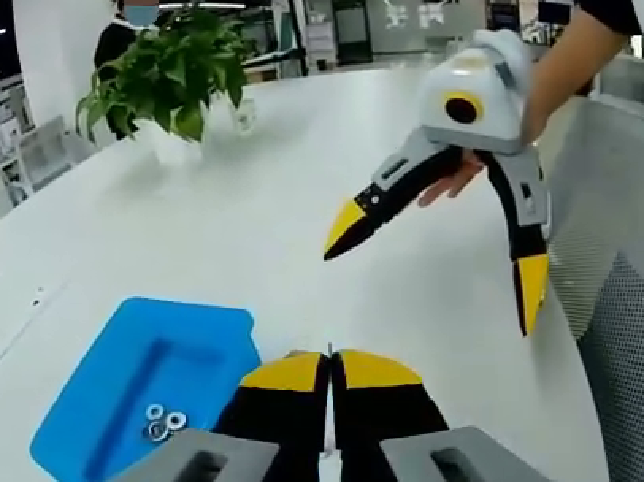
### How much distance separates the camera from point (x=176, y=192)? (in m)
Approximately 0.547m.

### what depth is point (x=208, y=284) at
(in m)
Approximately 0.334m.

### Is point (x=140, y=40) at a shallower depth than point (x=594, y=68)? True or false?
False.

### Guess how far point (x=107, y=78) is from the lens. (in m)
Approximately 0.537m.

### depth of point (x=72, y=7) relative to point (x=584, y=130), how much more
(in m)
Approximately 1.571m.

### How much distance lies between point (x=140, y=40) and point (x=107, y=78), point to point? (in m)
Approximately 0.110m.

